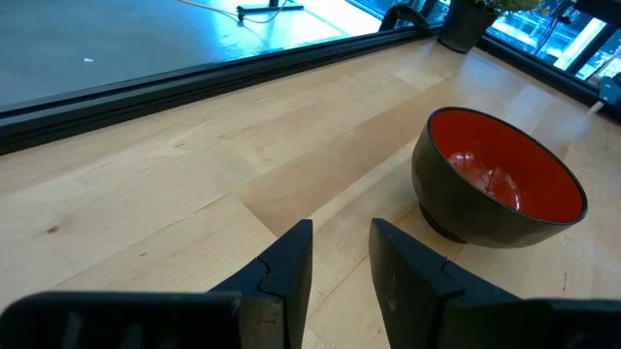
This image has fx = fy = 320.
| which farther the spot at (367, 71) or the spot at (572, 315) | spot at (367, 71) |
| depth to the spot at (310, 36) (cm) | 256.1 |
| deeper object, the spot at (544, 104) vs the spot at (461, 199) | spot at (544, 104) |
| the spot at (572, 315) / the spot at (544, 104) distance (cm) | 63.0 |
